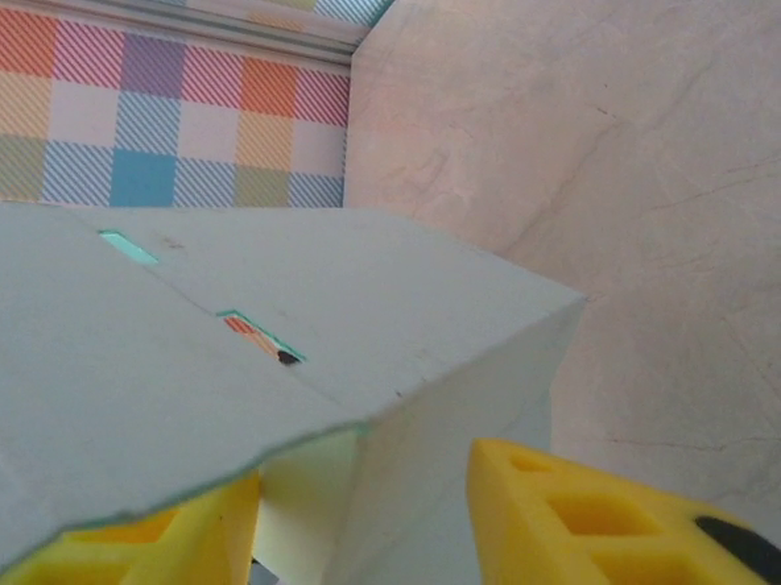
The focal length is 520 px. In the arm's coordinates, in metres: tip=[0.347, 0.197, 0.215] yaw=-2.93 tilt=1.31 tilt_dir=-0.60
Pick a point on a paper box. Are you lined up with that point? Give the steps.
Paper box: at (172, 373)
Going straight down, the gripper lands: right of the picture
Error right in the picture: about 0.007 m, ignoring height (the point only appears left of the landing spot because of the viewpoint)
Error up in the picture: about 0.015 m
Picture right, in the arm's axes = (cos(yaw), sin(yaw)) = (cos(-2.93), sin(-2.93)) = (-0.978, -0.210)
Picture up, in the arm's axes = (-sin(yaw), cos(yaw)) = (0.210, -0.978)
Move = error right * picture right + error up * picture up = 0.007 * (-0.978, -0.210) + 0.015 * (0.210, -0.978) = (-0.004, -0.016) m
Goal = tip + move = (0.347, 0.197) + (-0.004, -0.016) = (0.343, 0.181) m
Length of the move = sqrt((-0.004)^2 + (-0.016)^2) = 0.016 m
Lined up (within 0.02 m)? 0.016 < 0.02, so yes
